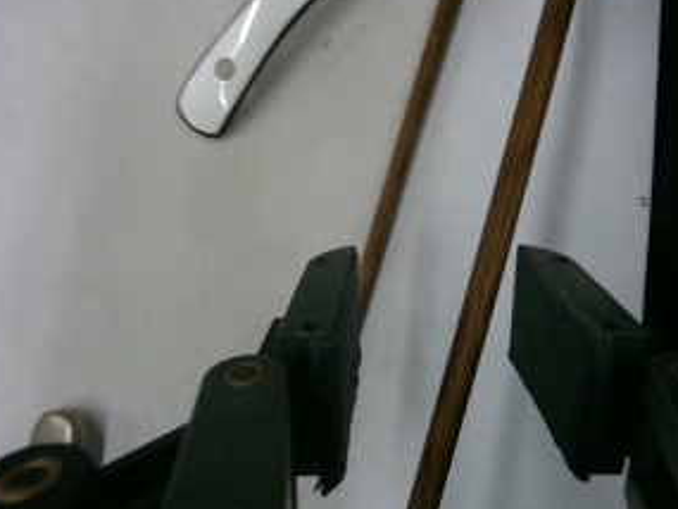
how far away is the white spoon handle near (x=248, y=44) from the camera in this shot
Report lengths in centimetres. Approx. 15 centimetres.
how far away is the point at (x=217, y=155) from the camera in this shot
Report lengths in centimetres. Approx. 16 centimetres.
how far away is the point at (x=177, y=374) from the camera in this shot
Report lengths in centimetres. Approx. 16 centimetres.
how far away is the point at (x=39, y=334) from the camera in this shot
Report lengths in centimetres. Approx. 16 centimetres.
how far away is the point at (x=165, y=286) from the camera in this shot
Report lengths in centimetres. Approx. 16 centimetres.
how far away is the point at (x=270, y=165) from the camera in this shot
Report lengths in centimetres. Approx. 16 centimetres.
